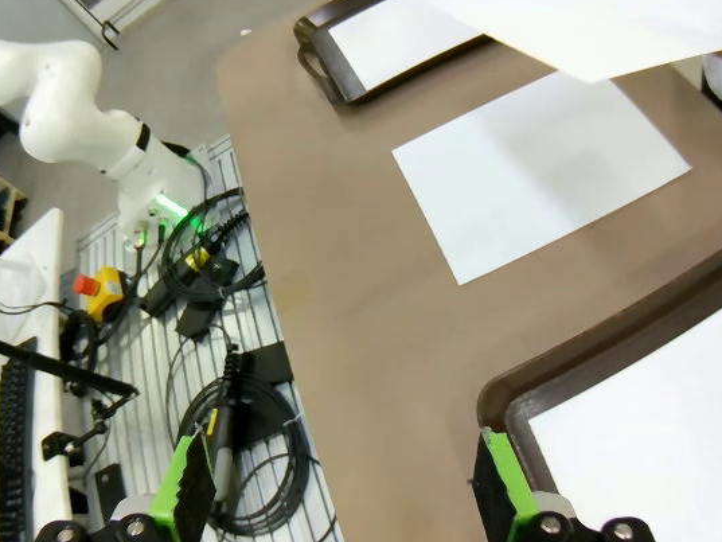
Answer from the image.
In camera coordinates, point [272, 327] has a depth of seven hundred thirty millimetres.
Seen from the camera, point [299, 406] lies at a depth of six hundred forty-six millimetres.
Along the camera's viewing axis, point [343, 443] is four hundred sixty-two millimetres out.
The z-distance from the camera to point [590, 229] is four hundred sixty-one millimetres.
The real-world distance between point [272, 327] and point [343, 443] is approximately three hundred five millimetres.
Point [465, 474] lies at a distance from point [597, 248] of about two hundred fifty-four millimetres.
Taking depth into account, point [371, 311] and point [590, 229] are two hundred forty-seven millimetres apart.
